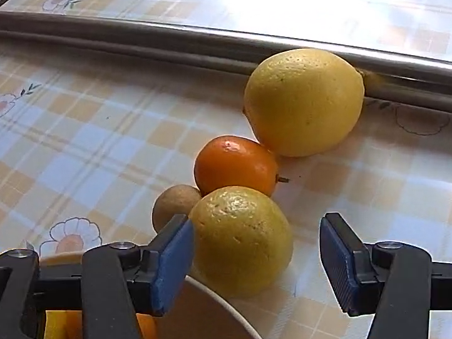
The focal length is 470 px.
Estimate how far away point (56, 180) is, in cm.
27.9
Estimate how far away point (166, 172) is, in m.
0.265
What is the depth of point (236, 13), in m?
0.380
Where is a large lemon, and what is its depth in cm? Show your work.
Position in the image: (303, 99)
Edges: (243, 103), (362, 103)
Size in the image = 362 − 243 = 119 px
True size ≈ 6.0 cm
Distance from the camera = focal length × true size ÷ size in the image = 470 × 6.0 ÷ 119 = 23.7 cm
